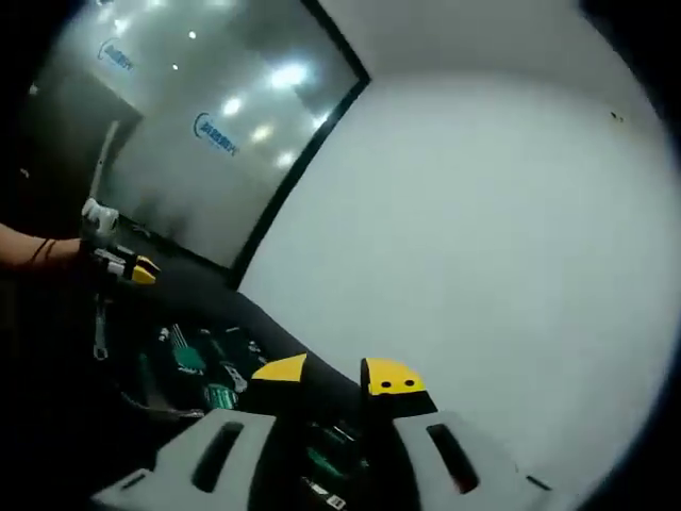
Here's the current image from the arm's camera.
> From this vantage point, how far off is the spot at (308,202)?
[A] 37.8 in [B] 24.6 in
A
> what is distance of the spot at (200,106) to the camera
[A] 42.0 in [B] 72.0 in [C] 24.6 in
C
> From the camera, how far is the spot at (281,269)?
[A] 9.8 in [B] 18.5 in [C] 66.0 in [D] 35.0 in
D
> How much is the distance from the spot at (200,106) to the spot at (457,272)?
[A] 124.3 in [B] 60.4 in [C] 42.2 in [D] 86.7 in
C
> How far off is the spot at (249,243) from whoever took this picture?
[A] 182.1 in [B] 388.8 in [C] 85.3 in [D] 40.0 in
D
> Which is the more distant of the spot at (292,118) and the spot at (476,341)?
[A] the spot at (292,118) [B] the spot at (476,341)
A
